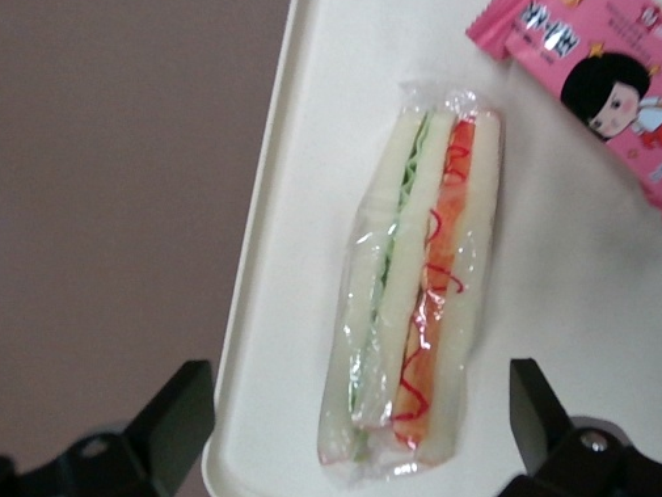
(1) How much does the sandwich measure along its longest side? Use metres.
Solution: The maximum extent of the sandwich is roughly 0.180 metres.
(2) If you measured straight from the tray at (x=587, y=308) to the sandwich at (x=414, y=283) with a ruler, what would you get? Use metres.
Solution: From the tray to the sandwich it is 0.091 metres.
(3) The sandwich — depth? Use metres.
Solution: From where the picture was taken, the sandwich is about 0.215 metres away.
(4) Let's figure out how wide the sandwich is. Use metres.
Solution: The sandwich is roughly 0.064 metres across.
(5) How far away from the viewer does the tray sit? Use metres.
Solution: The z-distance from the camera to the tray is 0.243 metres.
